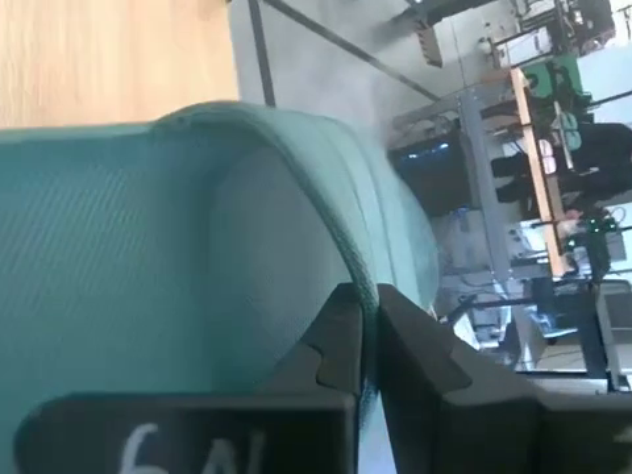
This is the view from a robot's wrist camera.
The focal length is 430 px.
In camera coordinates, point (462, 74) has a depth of 316 cm.
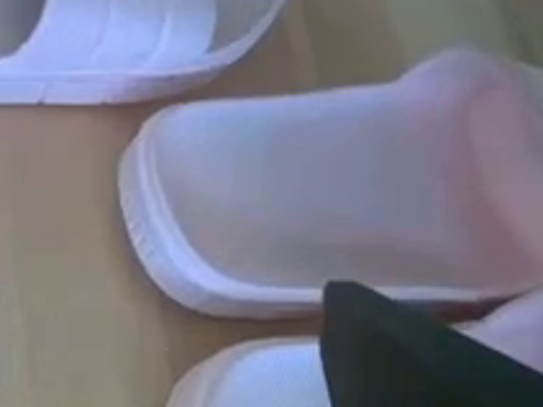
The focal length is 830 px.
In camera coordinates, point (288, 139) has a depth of 32 cm.
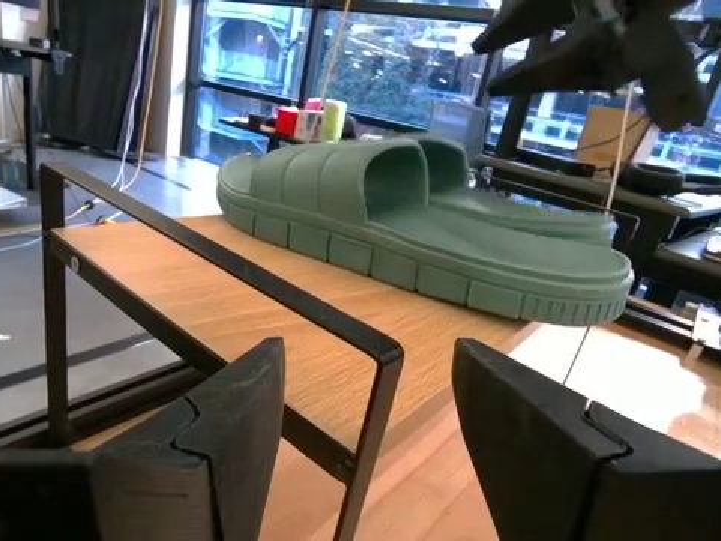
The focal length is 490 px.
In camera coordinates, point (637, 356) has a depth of 60 cm.
